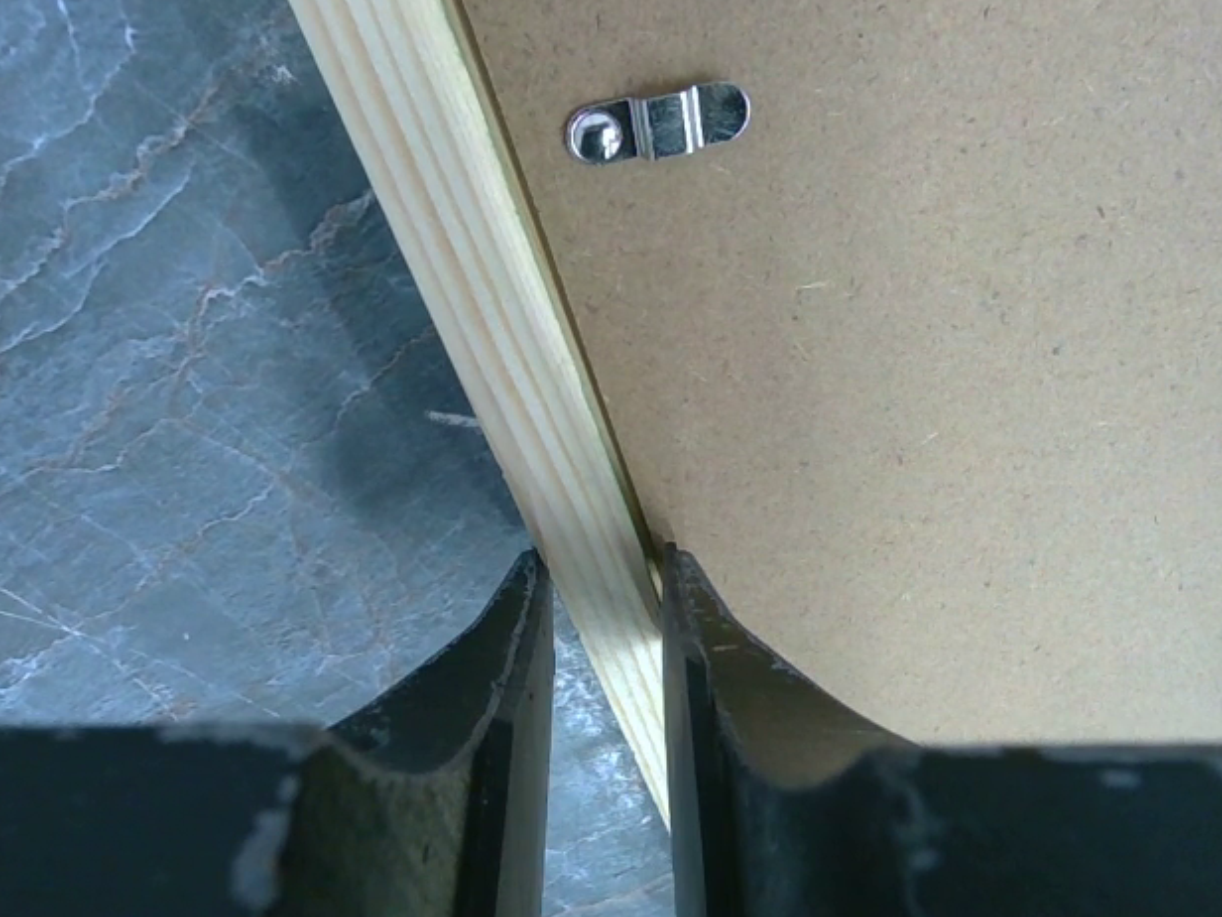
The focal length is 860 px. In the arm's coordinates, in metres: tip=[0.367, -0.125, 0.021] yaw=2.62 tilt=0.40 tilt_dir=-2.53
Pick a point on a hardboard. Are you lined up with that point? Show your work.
Hardboard: pixel (1014, 320)
Going straight down, the gripper lands at: (611, 566)
Gap right in the picture: about 0.068 m
Gap up in the picture: about 0.039 m
Picture right, in the arm's axes = (cos(yaw), sin(yaw)) = (cos(2.62), sin(2.62)) = (-0.867, 0.498)
Picture up, in the arm's axes = (-sin(yaw), cos(yaw)) = (-0.498, -0.867)
Move = gap right * picture right + gap up * picture up = 0.068 * (-0.867, 0.498) + 0.039 * (-0.498, -0.867) = (-0.078, 0.000) m
Goal = tip + move = (0.367, -0.125) + (-0.078, 0.000) = (0.289, -0.125) m
Distance to move = sqrt((-0.078)^2 + 0.000^2) = 0.078 m
Lined up (within 0.02 m)? 0.078 >= 0.02, so no
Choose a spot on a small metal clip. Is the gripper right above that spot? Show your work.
Small metal clip: pixel (623, 130)
Going straight down, the gripper lands at: (611, 566)
Gap right in the picture: about 0.003 m
Gap up in the picture: about 0.071 m
Picture right, in the arm's axes = (cos(yaw), sin(yaw)) = (cos(2.62), sin(2.62)) = (-0.867, 0.498)
Picture up, in the arm's axes = (-sin(yaw), cos(yaw)) = (-0.498, -0.867)
Move = gap right * picture right + gap up * picture up = 0.003 * (-0.867, 0.498) + 0.071 * (-0.498, -0.867) = (-0.038, -0.060) m
Goal = tip + move = (0.367, -0.125) + (-0.038, -0.060) = (0.329, -0.185) m
Distance to move = sqrt((-0.038)^2 + (-0.060)^2) = 0.071 m
Lined up (within 0.02 m)? 0.071 >= 0.02, so no
